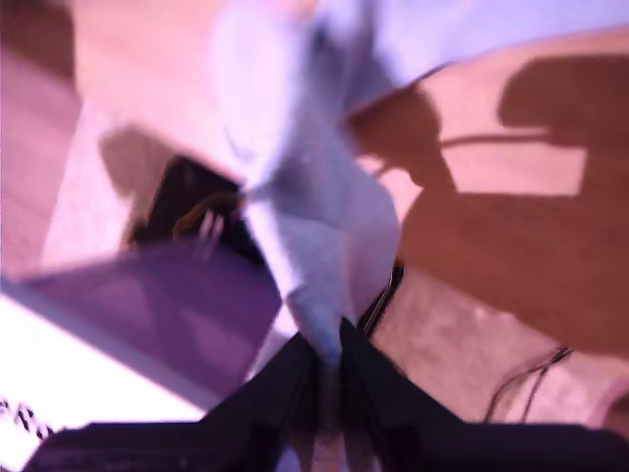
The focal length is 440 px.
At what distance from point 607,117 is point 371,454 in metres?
0.197

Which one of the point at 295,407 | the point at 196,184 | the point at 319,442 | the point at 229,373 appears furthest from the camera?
the point at 196,184

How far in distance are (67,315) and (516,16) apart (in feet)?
1.042

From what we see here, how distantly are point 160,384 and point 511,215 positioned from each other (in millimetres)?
234

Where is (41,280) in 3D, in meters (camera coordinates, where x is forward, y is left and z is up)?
(0.336, 0.210, -0.032)

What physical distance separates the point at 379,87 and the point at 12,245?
4.385 feet

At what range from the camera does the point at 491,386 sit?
1035 millimetres

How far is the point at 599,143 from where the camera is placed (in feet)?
0.679

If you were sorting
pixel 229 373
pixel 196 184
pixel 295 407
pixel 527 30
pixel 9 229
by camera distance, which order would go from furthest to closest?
pixel 9 229
pixel 196 184
pixel 229 373
pixel 527 30
pixel 295 407

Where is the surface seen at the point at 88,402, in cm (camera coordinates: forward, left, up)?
(29.5, 15.3, -10.8)

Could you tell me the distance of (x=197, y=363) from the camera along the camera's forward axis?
0.333 metres

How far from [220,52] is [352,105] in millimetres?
74

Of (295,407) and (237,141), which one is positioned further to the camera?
(237,141)

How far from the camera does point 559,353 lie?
0.987 metres

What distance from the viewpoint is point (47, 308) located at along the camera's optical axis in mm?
301

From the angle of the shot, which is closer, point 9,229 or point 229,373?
point 229,373

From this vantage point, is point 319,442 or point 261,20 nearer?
point 319,442

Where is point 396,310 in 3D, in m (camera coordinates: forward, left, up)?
(1.039, -0.176, -0.168)

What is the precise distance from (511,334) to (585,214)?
2.845 feet

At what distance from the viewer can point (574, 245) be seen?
219 mm

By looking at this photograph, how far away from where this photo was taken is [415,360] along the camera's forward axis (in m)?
1.057

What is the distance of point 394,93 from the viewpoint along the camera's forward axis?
219 millimetres

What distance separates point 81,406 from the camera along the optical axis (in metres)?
0.297
